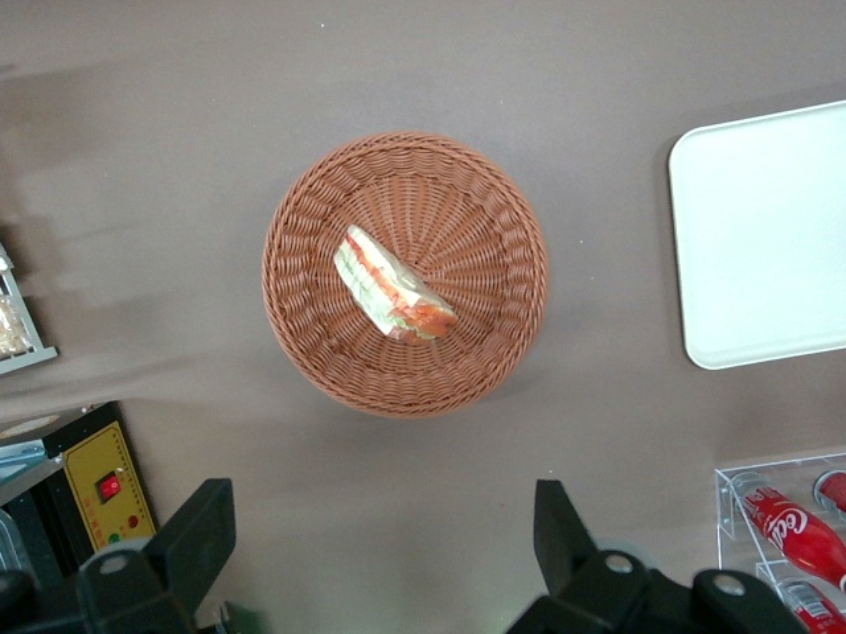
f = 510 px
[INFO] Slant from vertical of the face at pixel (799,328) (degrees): 90°
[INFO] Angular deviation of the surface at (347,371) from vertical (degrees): 35°
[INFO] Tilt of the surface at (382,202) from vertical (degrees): 85°
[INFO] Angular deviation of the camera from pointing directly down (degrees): 10°
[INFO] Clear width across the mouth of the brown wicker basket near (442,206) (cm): 27.5cm
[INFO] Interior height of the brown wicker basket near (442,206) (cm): 4.8cm
